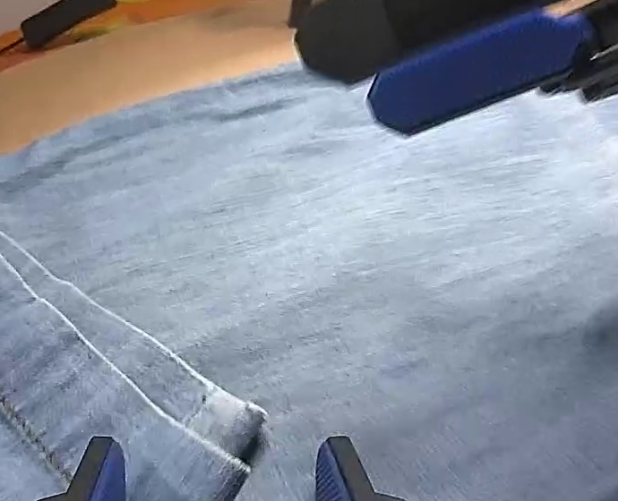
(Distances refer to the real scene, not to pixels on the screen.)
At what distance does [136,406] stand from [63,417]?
2.0 centimetres

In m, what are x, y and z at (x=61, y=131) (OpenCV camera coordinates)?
(-0.112, -0.058, 0.235)

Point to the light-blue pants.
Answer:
(410,287)

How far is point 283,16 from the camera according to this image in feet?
1.08

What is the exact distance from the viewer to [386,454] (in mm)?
133

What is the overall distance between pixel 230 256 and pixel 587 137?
0.571 ft

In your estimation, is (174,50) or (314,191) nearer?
(314,191)

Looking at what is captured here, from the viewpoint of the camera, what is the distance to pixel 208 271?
175 millimetres

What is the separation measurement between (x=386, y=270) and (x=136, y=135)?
0.408 ft

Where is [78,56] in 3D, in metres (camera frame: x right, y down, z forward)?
(-0.138, -0.124, 0.309)

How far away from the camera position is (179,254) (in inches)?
7.14

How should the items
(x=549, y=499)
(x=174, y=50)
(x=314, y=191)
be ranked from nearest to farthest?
(x=549, y=499) → (x=314, y=191) → (x=174, y=50)

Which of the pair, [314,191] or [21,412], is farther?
[314,191]

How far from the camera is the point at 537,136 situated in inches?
9.08

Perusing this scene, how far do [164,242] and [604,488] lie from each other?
0.517 ft

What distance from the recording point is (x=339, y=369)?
0.15 m

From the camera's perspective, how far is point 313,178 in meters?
0.21

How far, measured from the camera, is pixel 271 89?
0.819ft
